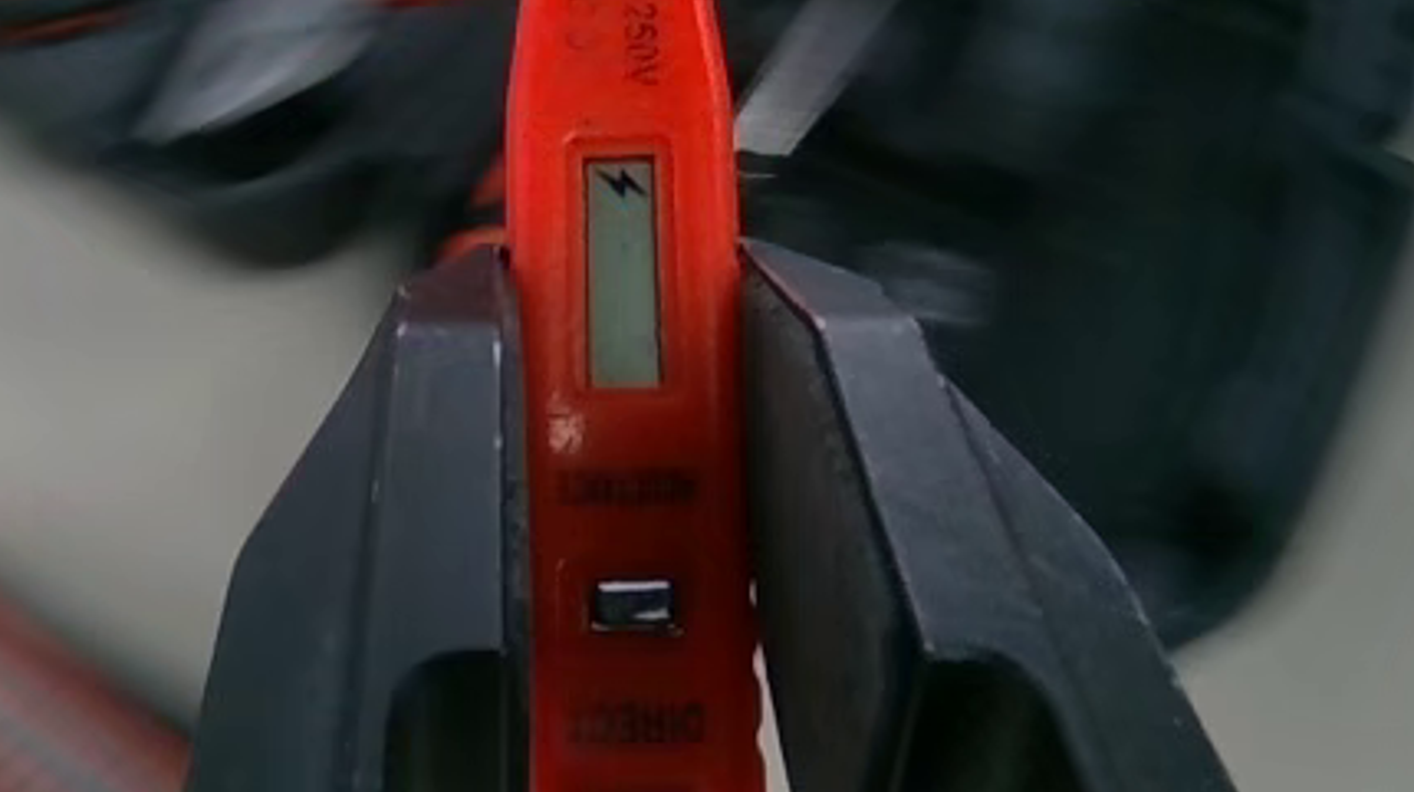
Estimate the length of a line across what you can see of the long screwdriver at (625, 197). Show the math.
Physical size ≈ 1.6 cm
Edges: (511, 201), (735, 194)
Size in the image = √((735 − 511)² + (201 − 194)²) = 224 px
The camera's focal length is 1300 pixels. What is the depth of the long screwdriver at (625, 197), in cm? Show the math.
Depth = focal length × physical size / size in the image = 1300 × 1.6 / 224 = 9.3 cm
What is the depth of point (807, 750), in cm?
7.4
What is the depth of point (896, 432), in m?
0.071
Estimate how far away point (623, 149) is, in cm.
9.2
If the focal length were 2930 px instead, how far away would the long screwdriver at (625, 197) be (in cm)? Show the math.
Depth = focal length × physical size / size in the image = 2930 × 1.6 / 224 = 20.9 cm
